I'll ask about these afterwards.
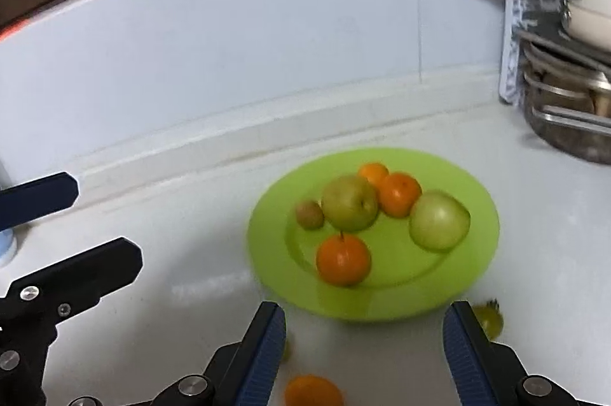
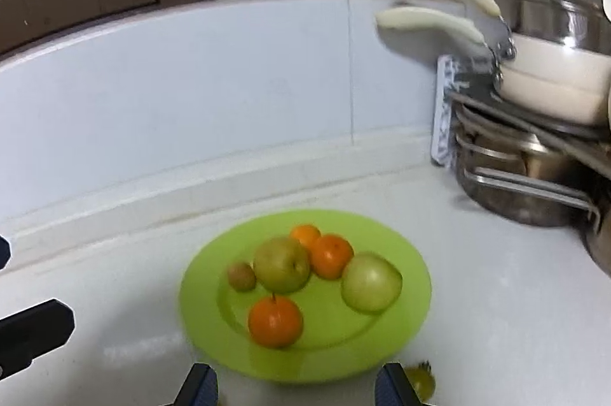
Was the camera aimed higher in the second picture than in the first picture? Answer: Yes.
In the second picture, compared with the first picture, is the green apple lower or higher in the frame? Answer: Lower.
